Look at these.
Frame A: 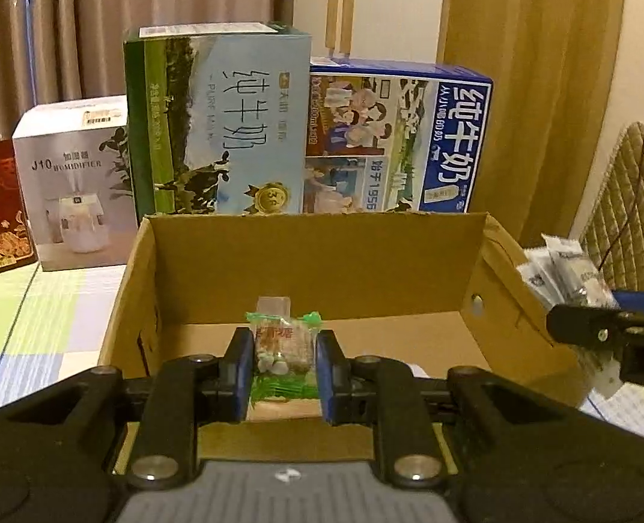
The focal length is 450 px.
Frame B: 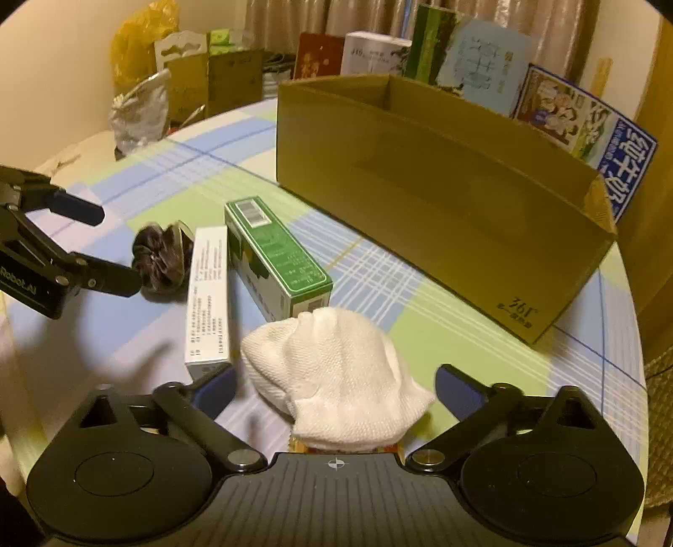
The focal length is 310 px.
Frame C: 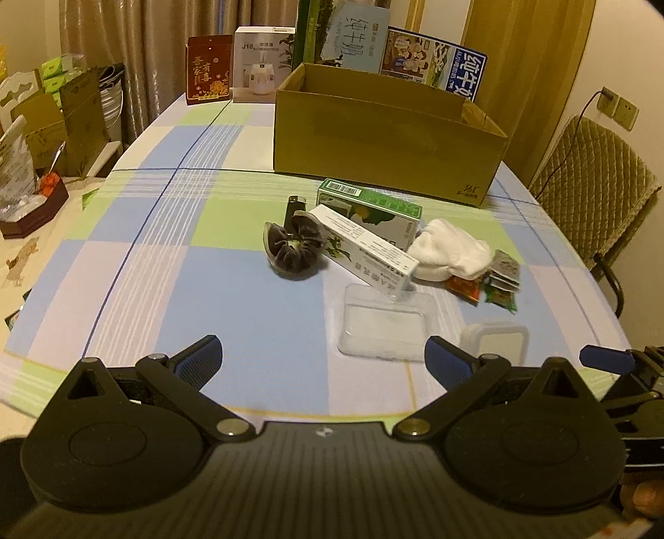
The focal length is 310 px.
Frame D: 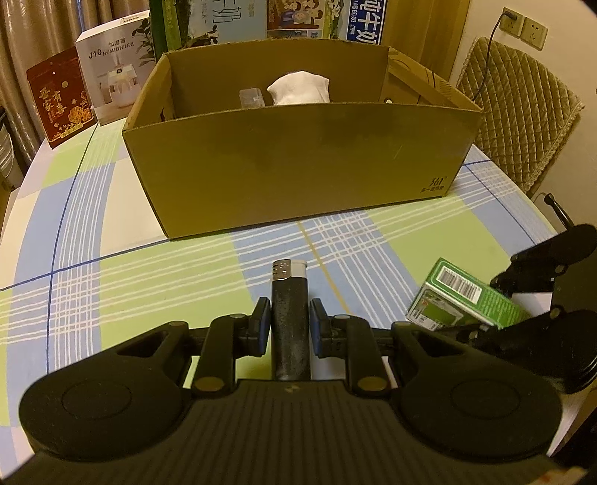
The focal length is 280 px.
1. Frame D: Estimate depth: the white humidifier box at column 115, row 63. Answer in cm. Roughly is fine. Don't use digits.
Thirty-three centimetres.
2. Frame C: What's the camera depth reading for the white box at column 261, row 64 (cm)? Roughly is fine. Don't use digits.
Fifty-nine centimetres.
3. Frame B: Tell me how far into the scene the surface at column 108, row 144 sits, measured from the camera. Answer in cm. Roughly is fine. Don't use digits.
One hundred four centimetres.
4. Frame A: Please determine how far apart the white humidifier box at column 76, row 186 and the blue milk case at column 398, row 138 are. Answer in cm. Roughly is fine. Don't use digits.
Forty-two centimetres.
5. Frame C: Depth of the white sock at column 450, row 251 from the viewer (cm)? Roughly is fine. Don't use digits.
Thirty centimetres.
